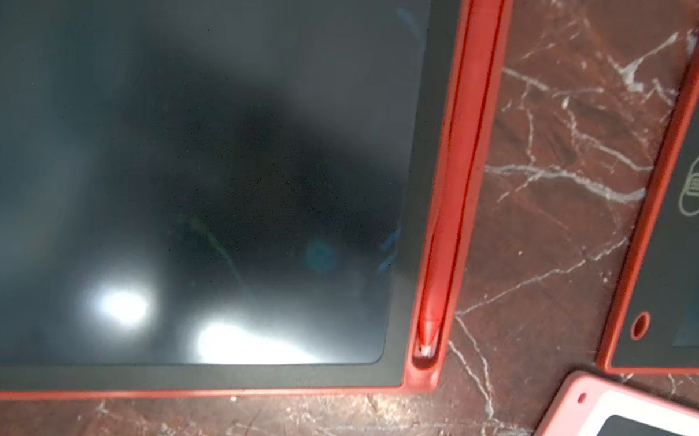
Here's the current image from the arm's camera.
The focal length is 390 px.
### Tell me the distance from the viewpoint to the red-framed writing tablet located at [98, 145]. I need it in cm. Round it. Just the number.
11

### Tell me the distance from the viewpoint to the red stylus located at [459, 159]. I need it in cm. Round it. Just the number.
13

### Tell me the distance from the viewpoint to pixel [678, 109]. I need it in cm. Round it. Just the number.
15

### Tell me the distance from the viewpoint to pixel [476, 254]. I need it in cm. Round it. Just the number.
14

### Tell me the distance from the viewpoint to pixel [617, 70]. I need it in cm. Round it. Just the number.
14

